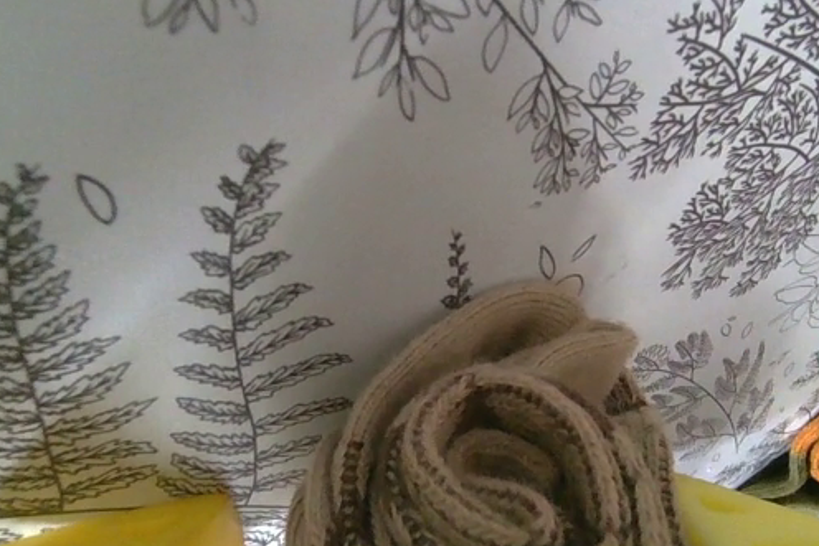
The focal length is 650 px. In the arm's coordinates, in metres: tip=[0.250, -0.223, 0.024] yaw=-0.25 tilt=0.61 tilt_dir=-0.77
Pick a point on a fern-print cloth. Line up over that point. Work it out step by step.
Fern-print cloth: pixel (225, 129)
Going straight down, the gripper lands at: (389, 445)
Error right in the image ~ -0.013 m
Error up in the image ~ 0.060 m
Image right, in the arm's axes = (cos(yaw), sin(yaw)) = (cos(-0.25), sin(-0.25)) = (0.969, -0.247)
Image up, in the arm's axes = (-sin(yaw), cos(yaw)) = (0.247, 0.969)
Move = error right * image right + error up * image up = -0.013 * (0.969, -0.247) + 0.060 * (0.247, 0.969) = (0.002, 0.061) m
Target = tip + move = (0.250, -0.223) + (0.002, 0.061) = (0.252, -0.162) m
Length of the move = sqrt(0.002**2 + 0.061**2) = 0.061 m
Lined up to begin with (within 0.02 m)? 0.061 >= 0.02, so no
